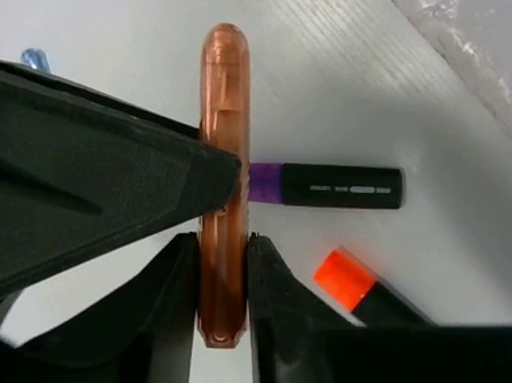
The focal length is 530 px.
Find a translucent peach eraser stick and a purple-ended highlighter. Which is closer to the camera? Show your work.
Translucent peach eraser stick: at (225, 95), depth ≈ 13.5 cm
Purple-ended highlighter: at (339, 186), depth ≈ 31.5 cm
Comparison: 13.5 < 31.5
Closer to the camera: translucent peach eraser stick
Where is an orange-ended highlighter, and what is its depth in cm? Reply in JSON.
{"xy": [347, 279], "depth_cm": 31.9}
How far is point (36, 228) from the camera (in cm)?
12.9
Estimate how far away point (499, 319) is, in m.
0.292
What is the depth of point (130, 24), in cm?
39.1
